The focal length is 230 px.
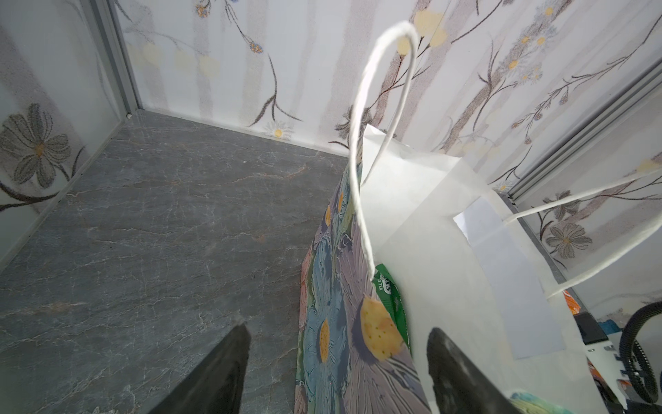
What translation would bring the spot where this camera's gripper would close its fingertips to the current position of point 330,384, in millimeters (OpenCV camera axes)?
(-6, 72, 74)

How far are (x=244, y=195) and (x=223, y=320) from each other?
0.214 meters

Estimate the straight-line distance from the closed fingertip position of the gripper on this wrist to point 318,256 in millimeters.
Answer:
176

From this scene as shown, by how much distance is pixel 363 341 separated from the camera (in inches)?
4.69

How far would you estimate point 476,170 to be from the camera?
2.586 ft

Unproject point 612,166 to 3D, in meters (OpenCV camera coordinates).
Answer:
(0.770, -0.101, 0.646)

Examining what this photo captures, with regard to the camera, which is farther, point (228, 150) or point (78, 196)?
point (228, 150)

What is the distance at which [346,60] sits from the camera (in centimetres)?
51.0

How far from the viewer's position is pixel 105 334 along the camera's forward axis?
0.266m

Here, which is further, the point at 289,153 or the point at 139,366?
the point at 289,153

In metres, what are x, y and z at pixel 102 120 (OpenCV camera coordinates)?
(-0.457, -0.152, 0.445)

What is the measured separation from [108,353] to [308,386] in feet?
0.748

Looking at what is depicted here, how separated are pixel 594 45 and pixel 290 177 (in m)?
0.767

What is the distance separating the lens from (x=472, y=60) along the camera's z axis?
0.534 metres

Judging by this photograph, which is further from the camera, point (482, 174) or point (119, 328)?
point (482, 174)

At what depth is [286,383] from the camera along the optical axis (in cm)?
29.5

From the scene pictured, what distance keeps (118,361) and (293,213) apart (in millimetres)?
296

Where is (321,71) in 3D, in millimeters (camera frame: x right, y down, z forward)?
(-38, -281, 519)

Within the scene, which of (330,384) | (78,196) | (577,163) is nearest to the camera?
(330,384)

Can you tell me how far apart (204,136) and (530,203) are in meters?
1.048

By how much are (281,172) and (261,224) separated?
0.141m

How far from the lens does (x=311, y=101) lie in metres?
0.565

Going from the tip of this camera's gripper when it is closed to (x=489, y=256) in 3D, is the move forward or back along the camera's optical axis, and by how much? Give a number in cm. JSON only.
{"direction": "forward", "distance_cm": 12.1}

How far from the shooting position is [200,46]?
0.459 meters

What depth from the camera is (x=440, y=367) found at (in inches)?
3.20

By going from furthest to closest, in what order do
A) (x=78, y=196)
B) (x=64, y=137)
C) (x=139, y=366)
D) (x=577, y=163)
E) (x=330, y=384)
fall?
(x=577, y=163), (x=64, y=137), (x=78, y=196), (x=139, y=366), (x=330, y=384)

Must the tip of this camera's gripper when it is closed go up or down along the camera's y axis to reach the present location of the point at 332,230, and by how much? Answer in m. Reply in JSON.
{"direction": "up", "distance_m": 0.029}
